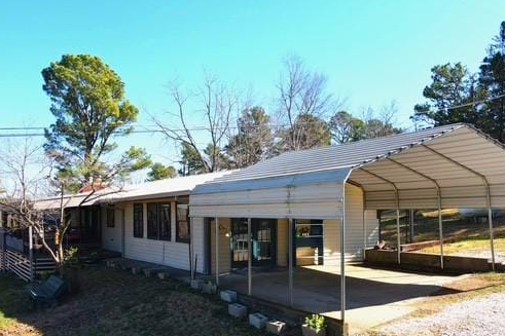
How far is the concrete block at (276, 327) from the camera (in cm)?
648.8
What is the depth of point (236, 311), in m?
7.512
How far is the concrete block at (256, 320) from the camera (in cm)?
684.0
